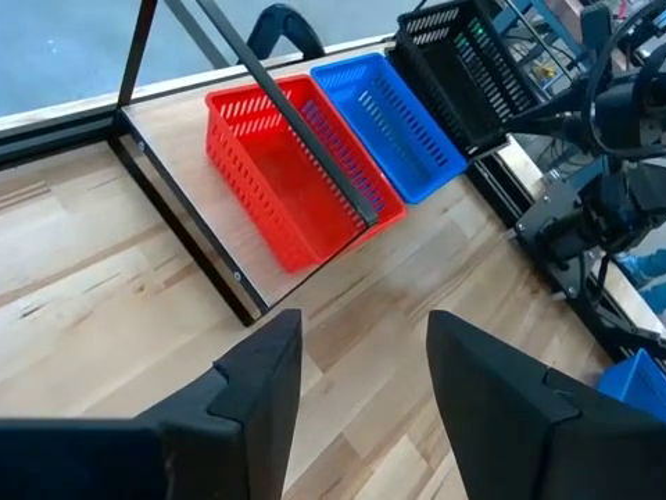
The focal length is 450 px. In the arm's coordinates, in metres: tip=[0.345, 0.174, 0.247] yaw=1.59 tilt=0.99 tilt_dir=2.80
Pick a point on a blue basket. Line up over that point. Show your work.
Blue basket: pixel (407, 143)
Where the gripper would land: (163, 458)
Error right in the picture ~ 0.182 m
Error up in the picture ~ 0.317 m
Picture right, in the arm's axes = (cos(yaw), sin(yaw)) = (cos(1.59), sin(1.59)) = (-0.019, 1.000)
Picture up, in the arm's axes = (-sin(yaw), cos(yaw)) = (-1.000, -0.019)
Move = error right * picture right + error up * picture up = 0.182 * (-0.019, 1.000) + 0.317 * (-1.000, -0.019) = (-0.320, 0.176) m
New position = tip + move = (0.345, 0.174) + (-0.320, 0.176) = (0.025, 0.350) m
Length of the move = sqrt((-0.320)**2 + 0.176**2) = 0.365 m
Lined up already (within 0.02 m)? 0.365 >= 0.02, so no
